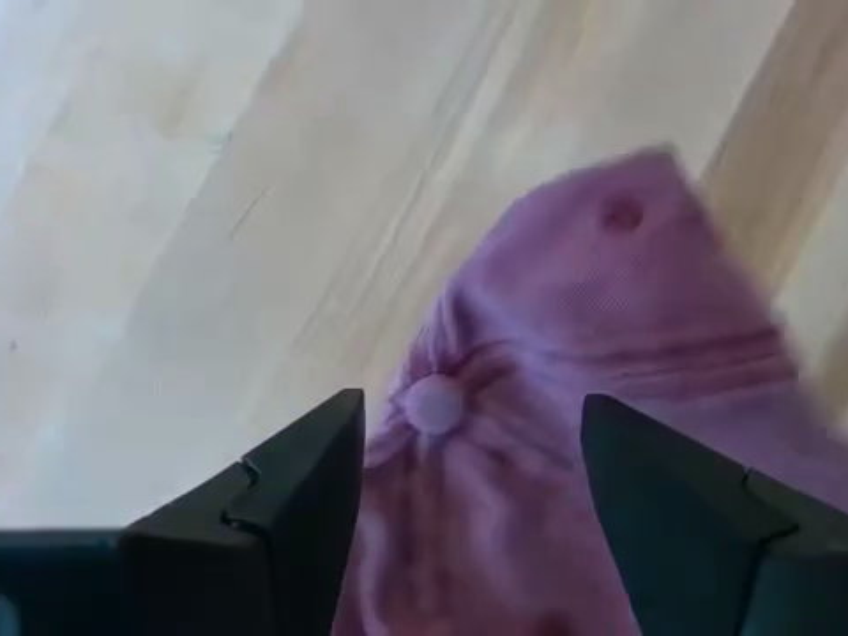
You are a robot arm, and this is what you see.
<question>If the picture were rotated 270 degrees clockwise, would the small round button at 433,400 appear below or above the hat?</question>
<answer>below</answer>
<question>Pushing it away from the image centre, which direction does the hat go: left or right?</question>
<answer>right</answer>
